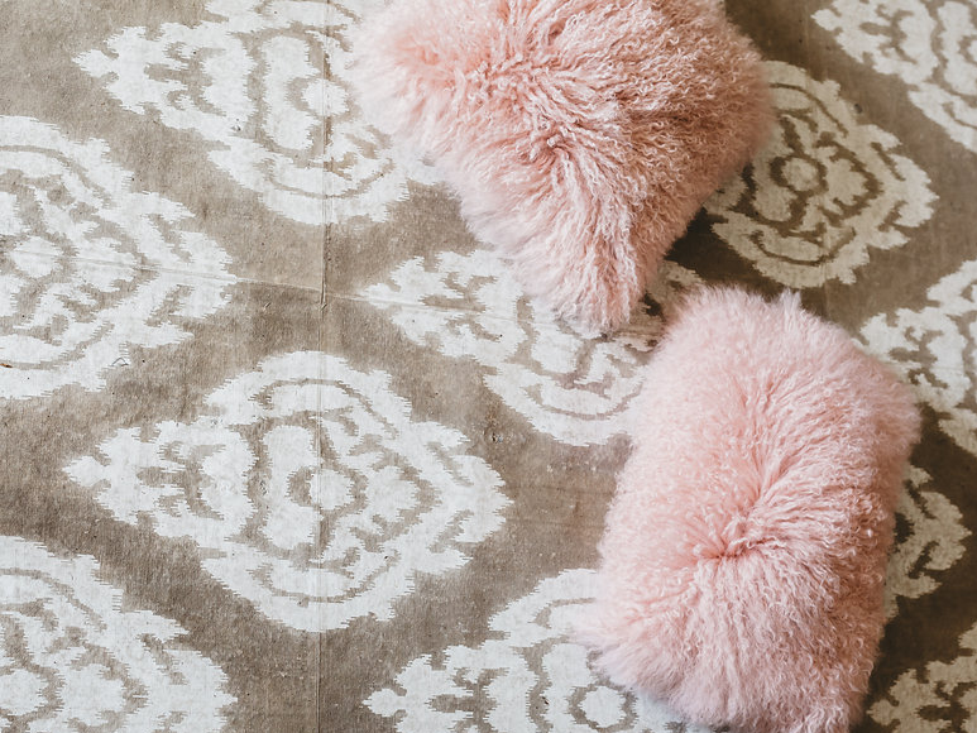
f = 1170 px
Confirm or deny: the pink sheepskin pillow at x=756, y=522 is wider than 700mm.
nope

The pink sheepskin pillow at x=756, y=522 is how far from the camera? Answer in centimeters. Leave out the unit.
130.3

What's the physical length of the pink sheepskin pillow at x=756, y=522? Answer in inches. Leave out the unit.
19.3

